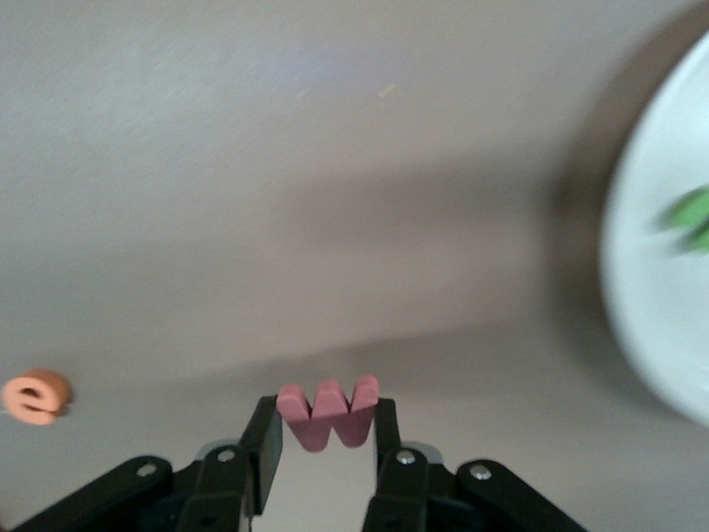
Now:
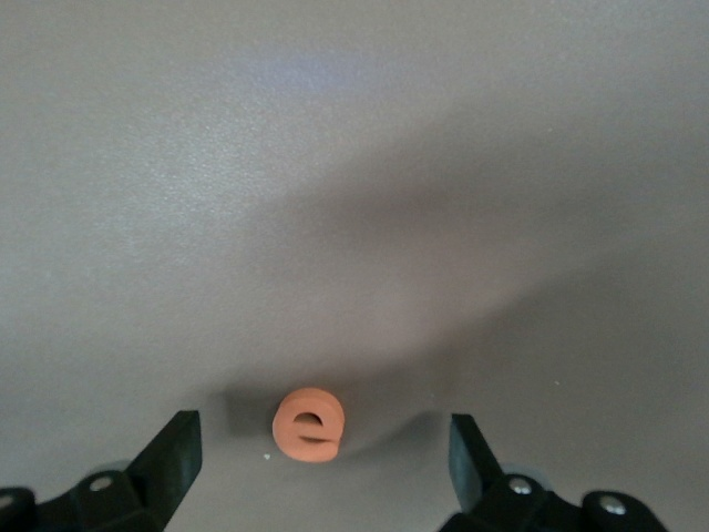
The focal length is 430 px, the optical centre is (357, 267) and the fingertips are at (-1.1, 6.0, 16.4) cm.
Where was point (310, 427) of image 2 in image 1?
[31, 398]
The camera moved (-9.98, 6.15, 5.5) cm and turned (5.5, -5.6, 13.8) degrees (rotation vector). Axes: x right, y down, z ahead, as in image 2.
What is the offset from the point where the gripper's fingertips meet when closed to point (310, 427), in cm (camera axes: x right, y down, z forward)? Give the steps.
Same point in image 1: (31, 398)
Lens distortion: small
With the camera's turn undone = (31, 398) rotated by (-5.5, 5.6, -13.8) degrees = (124, 503)
Shift in x = 124 - 310 = -186 px
Pixels from centre = 124 - 357 = -233 px
Depth = (focal length * move right - pixels from centre * move ahead) / shift = (430 * (-9.98) - (-233) * 5.5) / (-186) = (-4291.4 - (-1281.5)) / (-186) = -3009.9 / (-186) = 16.2 cm
Right of the camera = (x - centre x) * depth / focal length = (310 - 357) * 16.2 / 430 = -1.8 cm
Down from the camera = (y - centre y) * depth / focal length = (427 - 267) * 16.2 / 430 = 6.0 cm
Offset = (right, down, depth) - fingertips = (-1.8, 6.0, 16.2) - (-1.1, 6.0, 16.4) = (-0.7, 0.0, -0.2) cm
Between the fingers? yes
